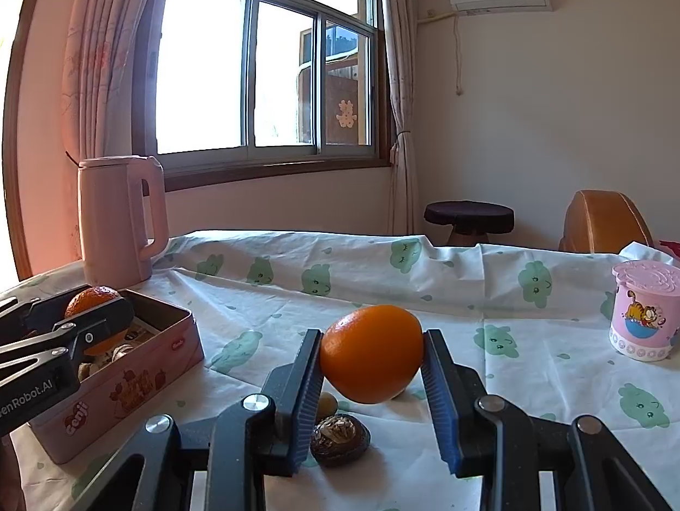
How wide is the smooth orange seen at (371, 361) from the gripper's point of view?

3.6 centimetres

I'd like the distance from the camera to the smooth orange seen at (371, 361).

10.1 centimetres

